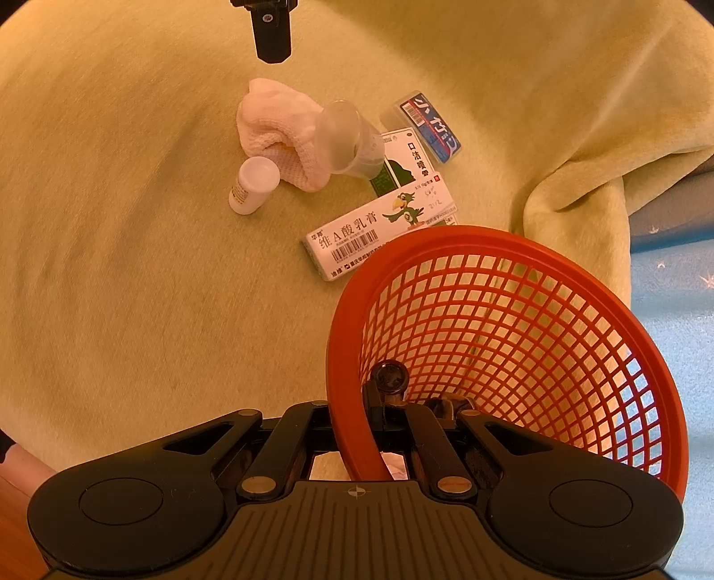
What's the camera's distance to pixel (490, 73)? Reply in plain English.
The camera is separated from pixel (490, 73) by 33.3 cm.
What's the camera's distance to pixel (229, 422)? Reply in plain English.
The camera is separated from pixel (229, 422) by 7.6 cm.
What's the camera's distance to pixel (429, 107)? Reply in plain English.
The camera is separated from pixel (429, 107) by 32.6 cm.
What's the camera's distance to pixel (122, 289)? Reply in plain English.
The camera is separated from pixel (122, 289) by 18.3 cm.
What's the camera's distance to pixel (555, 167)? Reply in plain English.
The camera is separated from pixel (555, 167) by 39.4 cm.
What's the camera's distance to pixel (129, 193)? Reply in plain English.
The camera is separated from pixel (129, 193) by 18.8 cm.
